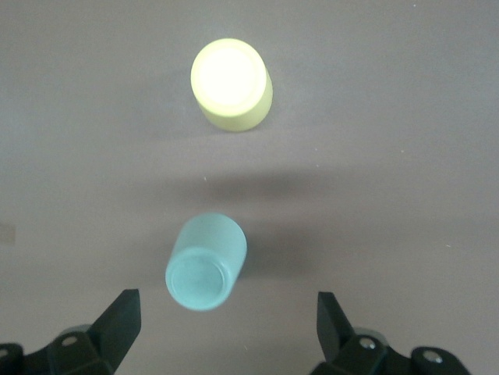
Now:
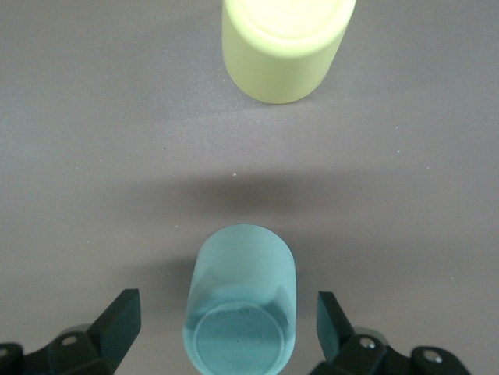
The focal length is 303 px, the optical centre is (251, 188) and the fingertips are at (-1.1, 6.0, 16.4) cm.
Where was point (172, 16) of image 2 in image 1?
[163, 71]
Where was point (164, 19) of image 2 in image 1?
[157, 73]
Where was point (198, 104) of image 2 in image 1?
[181, 129]
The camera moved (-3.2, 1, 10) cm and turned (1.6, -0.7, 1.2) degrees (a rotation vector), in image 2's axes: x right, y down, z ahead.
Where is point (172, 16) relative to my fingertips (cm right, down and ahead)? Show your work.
Same point in image 1: (163, 71)
Lens distortion: small
With the camera's turn undone = (163, 71) rotated by (-1.6, 0.7, -1.2) degrees = (166, 83)
Shift in y = 83 − 16 = 67 px
Pixels from centre = 83 − 188 = -105 px
Depth = (focal length × move down − pixels from centre × move ahead) / shift = (303 × 1 − (-105) × 10) / 67 = (303 − (-1050)) / 67 = 1353 / 67 = 20.2 cm
Right of the camera ≈ -5.3 cm
Down from the camera ≈ -11.7 cm
Offset = (right, down, depth) − fingertips = (-5.3, -11.7, 20.2) − (-1.1, 6.0, 16.4) = (-4.2, -17.7, 3.8) cm
Between the fingers? no
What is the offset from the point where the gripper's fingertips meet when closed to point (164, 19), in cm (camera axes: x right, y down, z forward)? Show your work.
Same point in image 1: (157, 73)
Lens distortion: small
With the camera's turn undone = (157, 73) rotated by (-1.6, 0.7, -1.2) degrees = (160, 85)
Shift in y = 85 − 19 = 66 px
Pixels from centre = 85 − 188 = -103 px
Depth = (focal length × move down − pixels from centre × move ahead) / shift = (303 × 1 − (-103) × 10) / 66 = (303 − (-1030)) / 66 = 1333 / 66 = 20.2 cm
Right of the camera = (x − centre x) × depth / focal length = (164 − 251) × 20.2 / 303 = -5.8 cm
Down from the camera = (y − centre y) × depth / focal length = (19 − 188) × 20.2 / 303 = -11.3 cm
Offset = (right, down, depth) − fingertips = (-5.8, -11.3, 20.2) − (-1.1, 6.0, 16.4) = (-4.7, -17.3, 3.8) cm
Between the fingers? no
